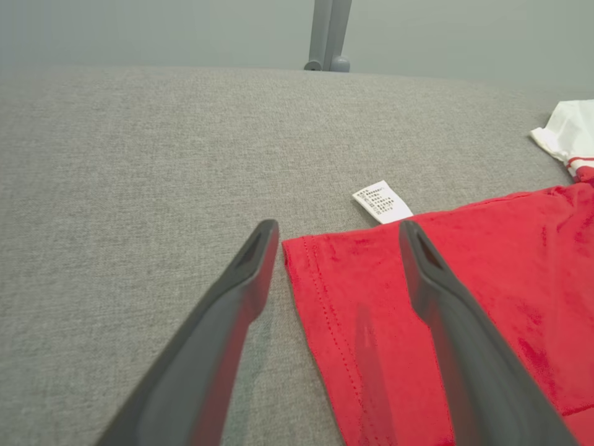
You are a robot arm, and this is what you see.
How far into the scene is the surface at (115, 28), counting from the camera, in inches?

19.4 in

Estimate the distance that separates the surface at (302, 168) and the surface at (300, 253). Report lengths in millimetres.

71 mm

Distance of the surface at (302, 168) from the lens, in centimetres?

20.4 cm

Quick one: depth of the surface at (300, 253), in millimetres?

157 mm

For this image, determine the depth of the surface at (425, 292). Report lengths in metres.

0.077 m

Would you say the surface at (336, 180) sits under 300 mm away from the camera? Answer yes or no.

Yes

